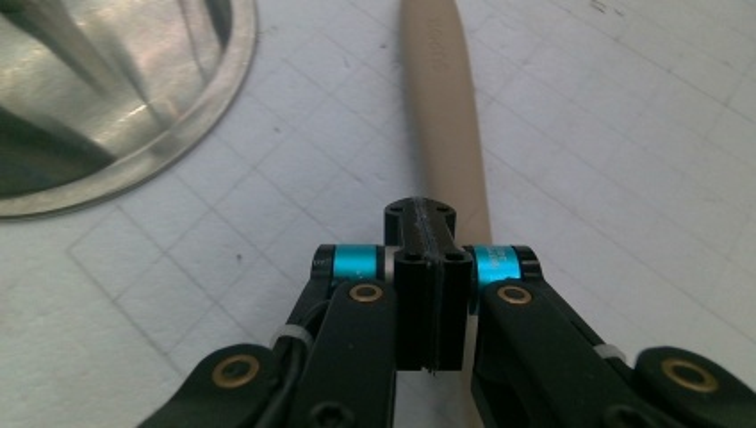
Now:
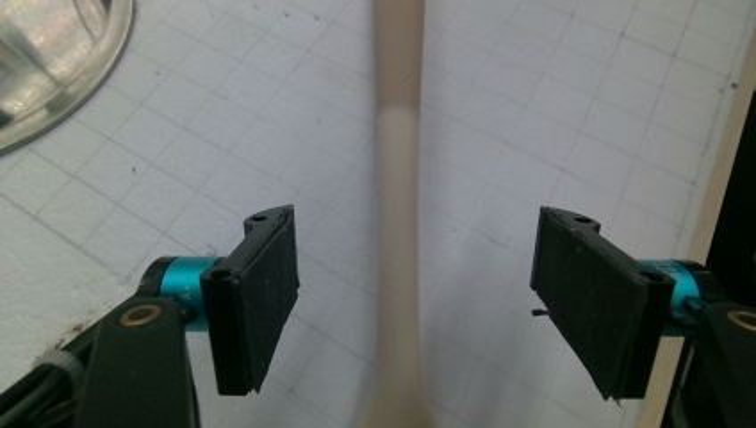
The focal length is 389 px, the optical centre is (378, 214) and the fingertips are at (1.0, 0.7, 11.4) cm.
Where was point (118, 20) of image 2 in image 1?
[238, 53]
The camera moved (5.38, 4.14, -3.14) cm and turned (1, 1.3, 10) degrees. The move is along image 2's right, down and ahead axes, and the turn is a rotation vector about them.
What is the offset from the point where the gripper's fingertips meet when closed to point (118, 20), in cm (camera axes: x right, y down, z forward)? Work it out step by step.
In image 1: (238, 53)
Lens distortion: small
Without the rotation = (238, 53) rotated by (-1, -1.3, -10) degrees = (204, 87)
Shift in x = 204 - 118 = 86 px
Pixels from centre = 204 - 378 = -174 px
Depth = (focal length * move right - pixels from centre * move ahead) / shift = (389 * 5.38 - (-174) * (-3.14)) / 86 = (2092.82 - 546.36) / 86 = 1546.46 / 86 = 18.0 cm
Right of the camera ≈ -12.2 cm
Down from the camera ≈ -9.1 cm
From the fingertips = (right, down, depth) - fingertips = (-12.2, -9.1, 18.0) - (1.0, 0.7, 11.4) = (-13.2, -9.8, 6.6) cm
Between the fingers? no
